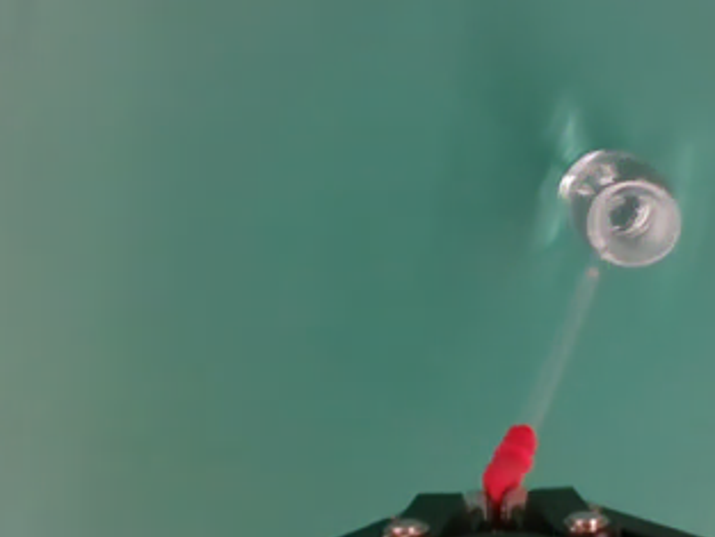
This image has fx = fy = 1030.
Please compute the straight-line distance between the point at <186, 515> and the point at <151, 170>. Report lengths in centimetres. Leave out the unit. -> 18.0
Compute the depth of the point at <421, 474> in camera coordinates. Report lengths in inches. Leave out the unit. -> 21.2
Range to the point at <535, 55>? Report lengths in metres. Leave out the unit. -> 0.478
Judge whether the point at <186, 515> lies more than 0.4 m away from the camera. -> yes
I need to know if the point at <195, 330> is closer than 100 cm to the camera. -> yes
